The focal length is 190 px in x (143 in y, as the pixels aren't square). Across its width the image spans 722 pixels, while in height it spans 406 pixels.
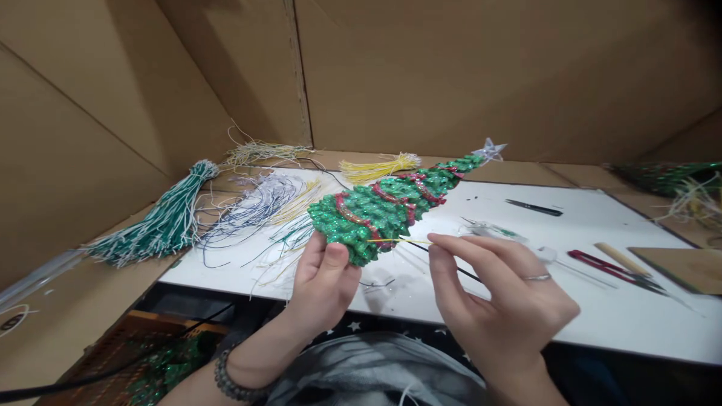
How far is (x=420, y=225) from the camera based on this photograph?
1.264 ft

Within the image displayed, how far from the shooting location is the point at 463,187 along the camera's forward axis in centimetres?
51.7

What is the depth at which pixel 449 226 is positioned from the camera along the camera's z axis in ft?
1.25

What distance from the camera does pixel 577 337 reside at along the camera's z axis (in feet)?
0.77

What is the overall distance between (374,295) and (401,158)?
1.477 feet

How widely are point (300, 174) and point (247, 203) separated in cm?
17.9

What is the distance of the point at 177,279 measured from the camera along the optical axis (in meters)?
0.24

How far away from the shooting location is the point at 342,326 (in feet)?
1.17

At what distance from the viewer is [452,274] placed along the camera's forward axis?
0.14 m

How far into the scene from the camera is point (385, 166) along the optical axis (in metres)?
0.51

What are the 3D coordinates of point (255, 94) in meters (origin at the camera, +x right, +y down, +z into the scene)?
(-0.289, -0.391, 0.509)

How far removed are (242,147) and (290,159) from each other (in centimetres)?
18.6

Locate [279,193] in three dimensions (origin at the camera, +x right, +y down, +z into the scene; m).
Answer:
(-0.188, -0.029, 0.421)

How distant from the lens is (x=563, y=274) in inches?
12.12

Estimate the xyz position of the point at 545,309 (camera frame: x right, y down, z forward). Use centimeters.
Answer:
(9.8, 7.6, 11.1)

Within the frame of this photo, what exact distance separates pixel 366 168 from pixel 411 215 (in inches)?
14.39
